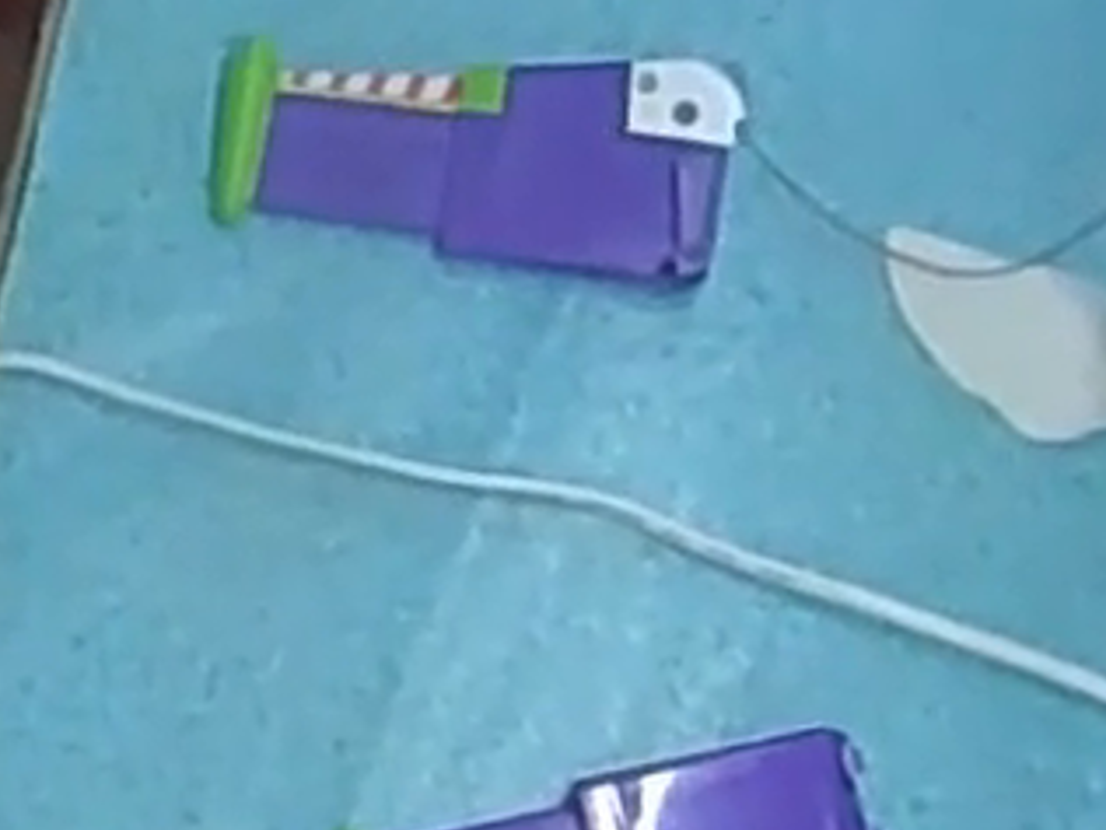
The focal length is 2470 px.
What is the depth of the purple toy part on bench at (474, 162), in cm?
57.6
